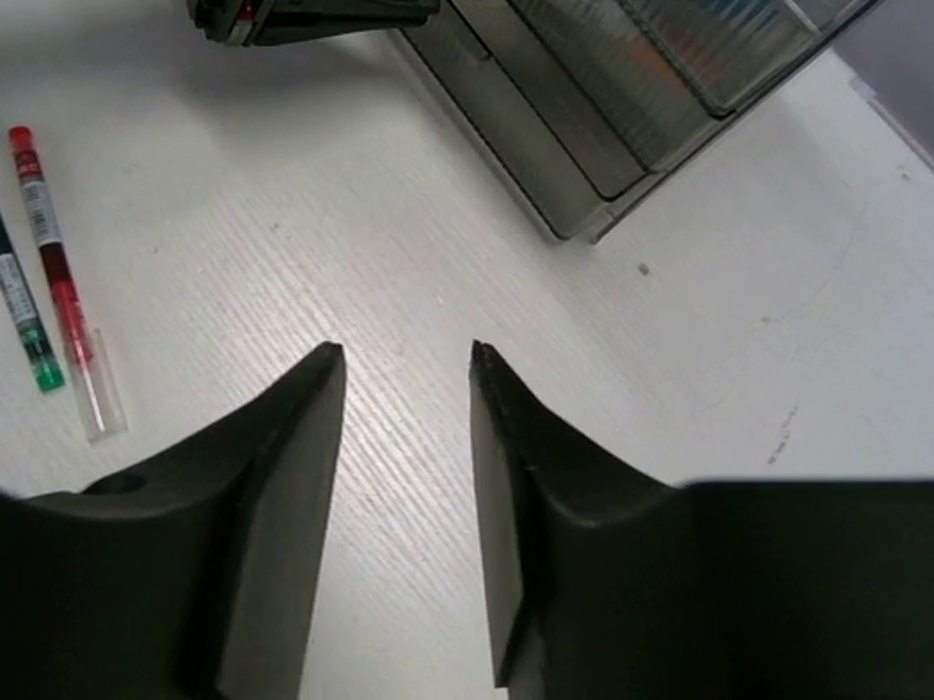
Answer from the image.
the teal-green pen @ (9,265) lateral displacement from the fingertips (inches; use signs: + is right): -6.6
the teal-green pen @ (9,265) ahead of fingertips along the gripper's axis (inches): 4.0
